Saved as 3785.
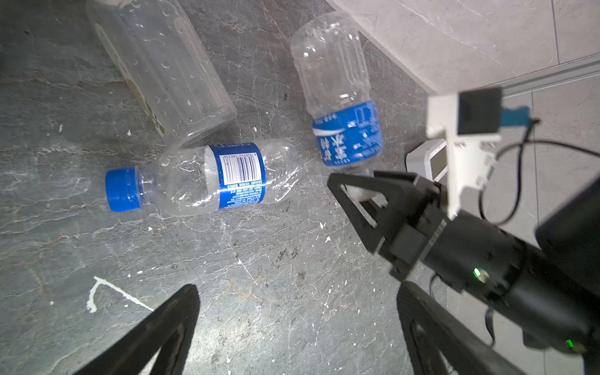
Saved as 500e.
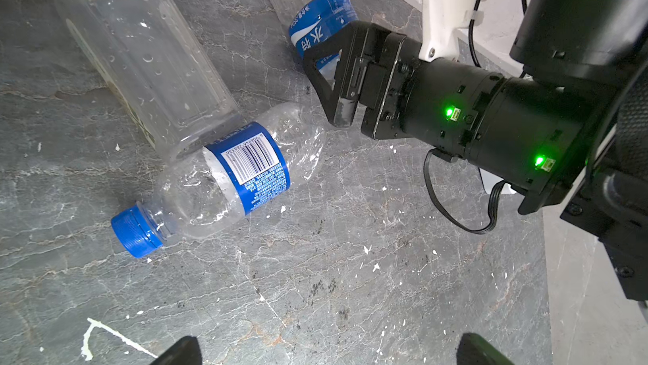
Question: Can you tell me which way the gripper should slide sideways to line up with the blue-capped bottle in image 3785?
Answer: left

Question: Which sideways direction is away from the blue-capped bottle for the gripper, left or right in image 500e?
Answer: right

